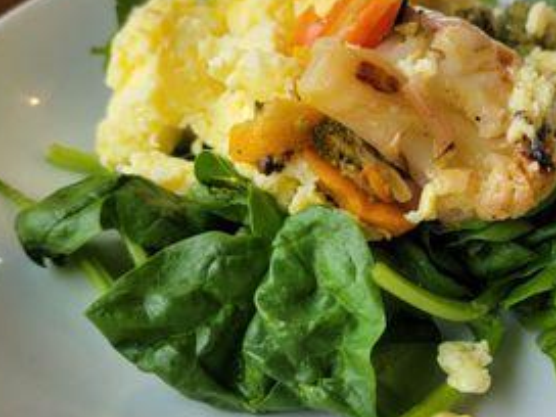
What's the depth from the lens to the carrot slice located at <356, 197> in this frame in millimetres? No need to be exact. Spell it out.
three hundred forty-two millimetres

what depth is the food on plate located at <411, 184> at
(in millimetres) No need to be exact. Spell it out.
three hundred forty-six millimetres

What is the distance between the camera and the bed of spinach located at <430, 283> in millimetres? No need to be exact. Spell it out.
three hundred forty-seven millimetres

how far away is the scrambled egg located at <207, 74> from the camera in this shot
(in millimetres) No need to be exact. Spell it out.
three hundred ninety-two millimetres

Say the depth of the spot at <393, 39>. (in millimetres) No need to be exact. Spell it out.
three hundred fifty-eight millimetres

